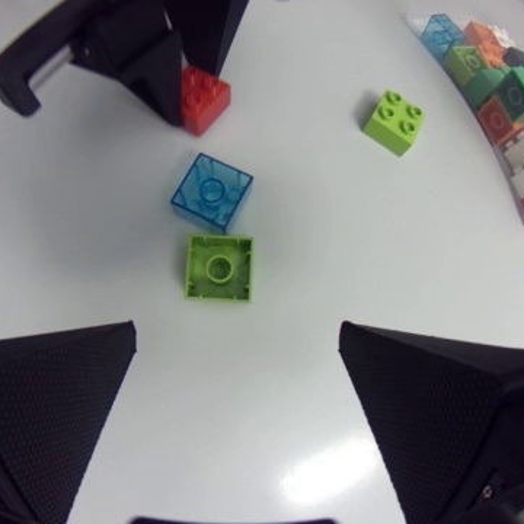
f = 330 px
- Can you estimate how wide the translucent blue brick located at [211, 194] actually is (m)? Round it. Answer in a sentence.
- The span of the translucent blue brick located at [211, 194] from edge to edge is 0.03 meters.
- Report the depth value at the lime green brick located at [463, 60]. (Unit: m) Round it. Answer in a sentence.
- The lime green brick located at [463, 60] sits 0.19 meters from the camera.
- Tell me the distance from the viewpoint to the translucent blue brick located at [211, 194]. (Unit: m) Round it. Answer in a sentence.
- In this image, the depth of the translucent blue brick located at [211, 194] is roughly 0.17 meters.
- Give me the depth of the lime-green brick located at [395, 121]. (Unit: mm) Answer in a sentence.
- The z-distance from the camera to the lime-green brick located at [395, 121] is 181 millimeters.
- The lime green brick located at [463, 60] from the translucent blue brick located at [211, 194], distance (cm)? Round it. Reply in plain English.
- Straight-line distance, the lime green brick located at [463, 60] to the translucent blue brick located at [211, 194]: 23 centimeters.
